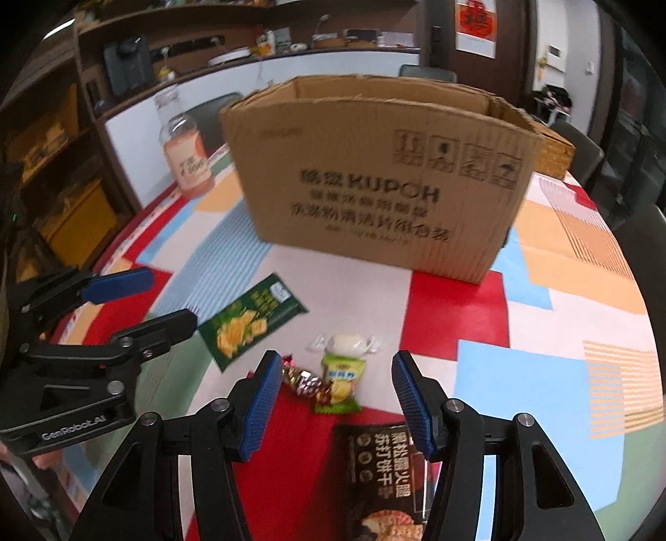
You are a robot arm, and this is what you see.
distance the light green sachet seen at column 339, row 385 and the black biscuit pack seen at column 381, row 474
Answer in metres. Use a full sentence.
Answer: From the light green sachet seen at column 339, row 385 to the black biscuit pack seen at column 381, row 474 it is 0.064 m.
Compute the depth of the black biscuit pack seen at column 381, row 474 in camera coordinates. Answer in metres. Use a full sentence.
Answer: The depth of the black biscuit pack seen at column 381, row 474 is 0.119 m.
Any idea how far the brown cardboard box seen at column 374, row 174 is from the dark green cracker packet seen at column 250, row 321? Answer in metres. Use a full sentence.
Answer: The distance separating the brown cardboard box seen at column 374, row 174 and the dark green cracker packet seen at column 250, row 321 is roughly 0.145 m.
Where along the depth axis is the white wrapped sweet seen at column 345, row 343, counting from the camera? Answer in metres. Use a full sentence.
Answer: The camera is separated from the white wrapped sweet seen at column 345, row 343 by 0.183 m.
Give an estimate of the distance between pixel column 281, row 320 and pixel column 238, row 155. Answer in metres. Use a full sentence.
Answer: The vector from pixel column 281, row 320 to pixel column 238, row 155 has a length of 0.141 m.
